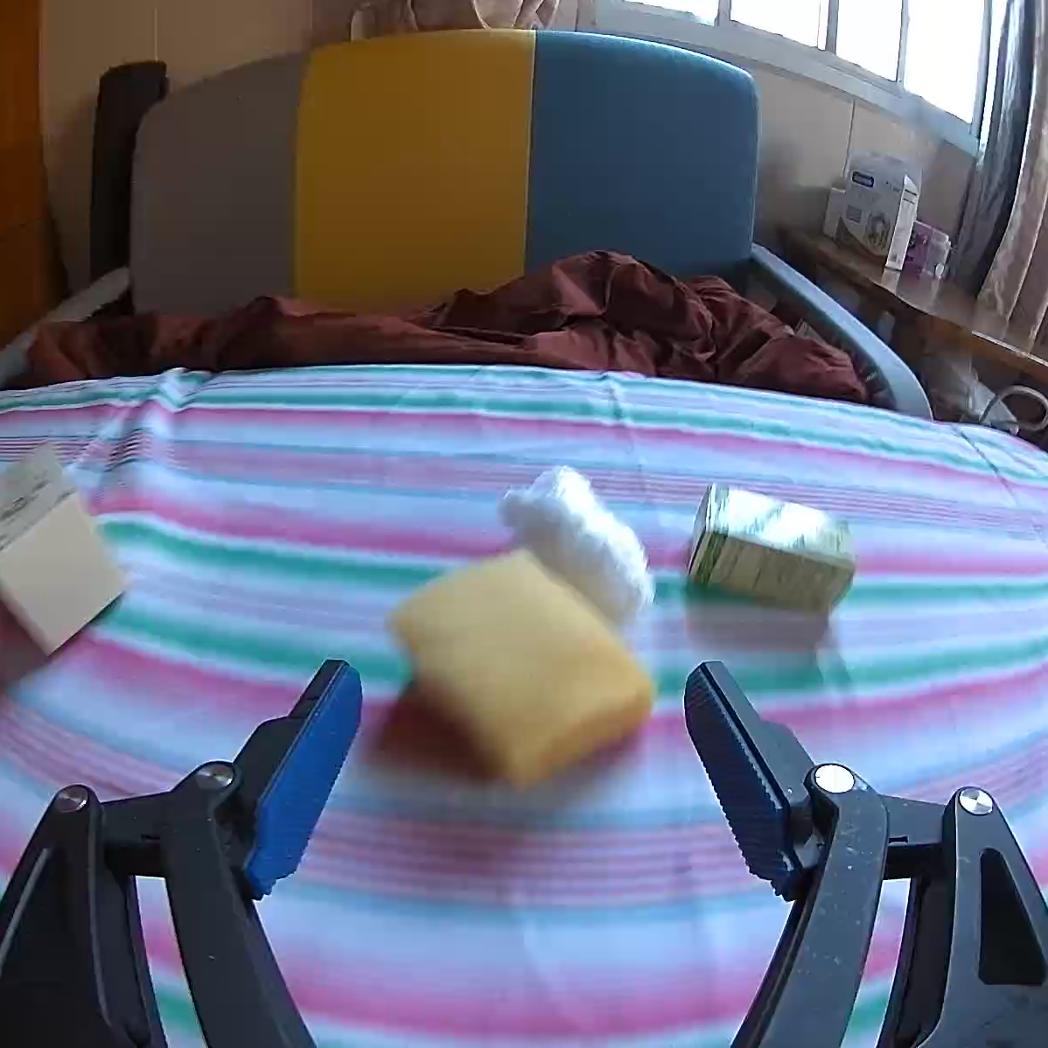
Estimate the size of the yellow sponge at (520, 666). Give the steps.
Physical size ≈ 7.0 cm
Endpoints: (450, 574), (586, 753)
Size in pixels = √((586 − 450)² + (753 − 574)²) = 225 px
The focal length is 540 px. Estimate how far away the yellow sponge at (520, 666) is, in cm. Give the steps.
Distance from the camera = focal length × physical size ÷ size in pixels = 540 × 7.0 ÷ 225 = 16.8 cm
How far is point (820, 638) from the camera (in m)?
0.201
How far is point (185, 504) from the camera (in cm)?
23.3
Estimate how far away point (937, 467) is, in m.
0.310
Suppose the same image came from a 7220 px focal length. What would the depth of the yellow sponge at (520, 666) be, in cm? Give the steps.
Distance from the camera = focal length × physical size ÷ size in pixels = 7220 × 7.0 ÷ 225 = 224.6 cm
